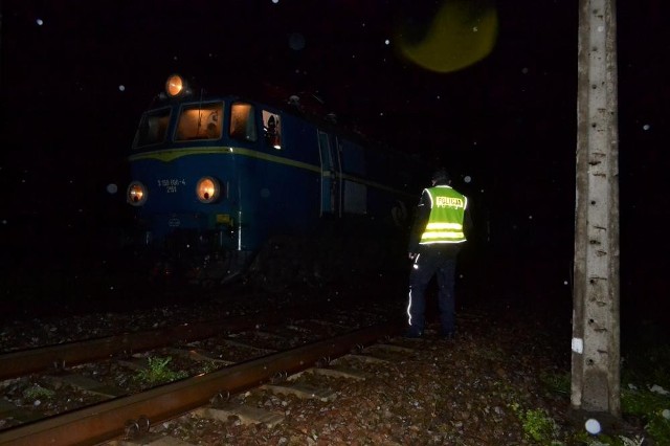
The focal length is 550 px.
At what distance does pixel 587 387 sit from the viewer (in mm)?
4070

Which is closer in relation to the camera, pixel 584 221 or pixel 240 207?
pixel 584 221

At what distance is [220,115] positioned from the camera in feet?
27.8

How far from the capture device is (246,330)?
6.65m

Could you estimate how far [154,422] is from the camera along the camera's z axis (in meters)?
3.61

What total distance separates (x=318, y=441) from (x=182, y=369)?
6.75 feet

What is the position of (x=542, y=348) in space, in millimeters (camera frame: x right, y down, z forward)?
(2410, 1451, 6430)

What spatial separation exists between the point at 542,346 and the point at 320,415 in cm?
375

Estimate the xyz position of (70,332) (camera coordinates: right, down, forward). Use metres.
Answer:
(-3.01, 1.24, 6.30)

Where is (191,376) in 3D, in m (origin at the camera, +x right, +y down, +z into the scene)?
(-1.15, 1.23, 4.44)

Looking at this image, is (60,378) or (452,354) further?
(452,354)

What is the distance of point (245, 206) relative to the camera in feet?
27.6

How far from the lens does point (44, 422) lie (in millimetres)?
3215

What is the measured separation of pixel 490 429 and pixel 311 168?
652 centimetres

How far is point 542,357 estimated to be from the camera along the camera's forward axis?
5.92m

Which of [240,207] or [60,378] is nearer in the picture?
[60,378]

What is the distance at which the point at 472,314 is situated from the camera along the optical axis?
8.41 m

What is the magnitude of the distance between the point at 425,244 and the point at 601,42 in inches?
115

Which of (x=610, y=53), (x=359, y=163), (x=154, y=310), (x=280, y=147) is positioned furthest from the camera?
(x=359, y=163)

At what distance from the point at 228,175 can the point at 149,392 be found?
491 cm

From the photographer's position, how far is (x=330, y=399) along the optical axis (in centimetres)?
415

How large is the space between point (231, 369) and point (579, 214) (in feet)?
9.53

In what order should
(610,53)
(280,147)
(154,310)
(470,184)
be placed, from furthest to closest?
(470,184) → (280,147) → (154,310) → (610,53)
